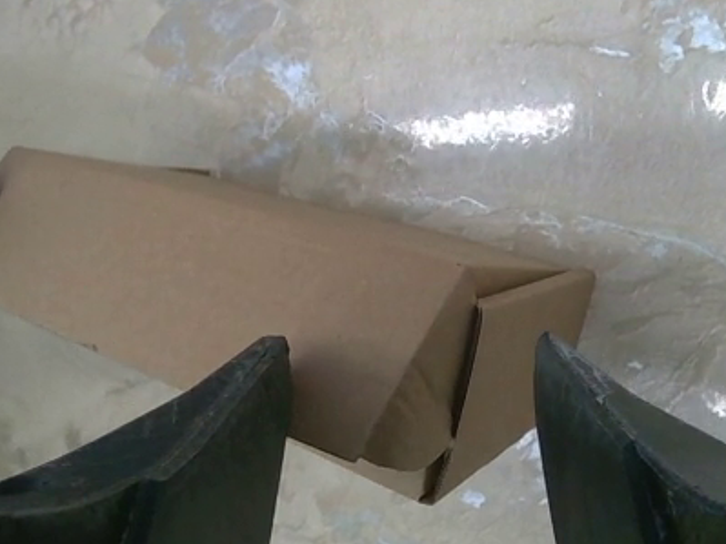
### sideways move needed to align with the box @ x=159, y=266? Answer in a sentence.
My estimate is 6.7 centimeters left.

### Determine the axial distance between the fingertips and the box @ x=159, y=266. Answer in a sentence.
It's 3.8 centimeters.

